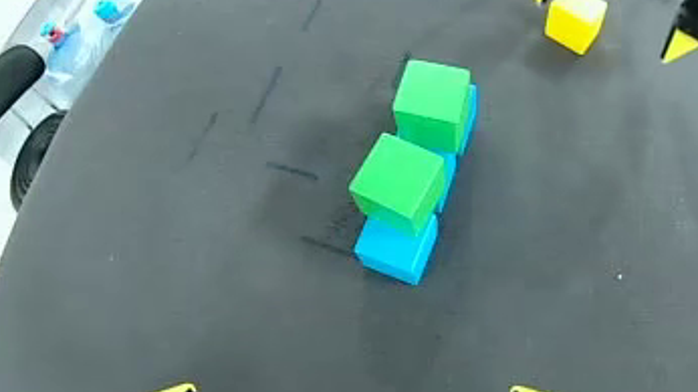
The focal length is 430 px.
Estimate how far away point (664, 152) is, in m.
0.203
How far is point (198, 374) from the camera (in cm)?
22.7
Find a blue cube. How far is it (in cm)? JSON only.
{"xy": [396, 253], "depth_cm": 19.2}
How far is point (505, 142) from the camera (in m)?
0.227
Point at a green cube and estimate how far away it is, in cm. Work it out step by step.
Pixel: (432, 102)
Edge pixels: (396, 93), (469, 116)
Span in the image = √((469 − 396)² + (116 − 93)²) = 77 px
Real span ≈ 3.4 cm
Distance from the camera = focal length × real span ÷ span in the image = 430 × 3.4 ÷ 77 = 19.0 cm
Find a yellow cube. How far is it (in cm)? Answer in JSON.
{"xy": [575, 17], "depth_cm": 20.9}
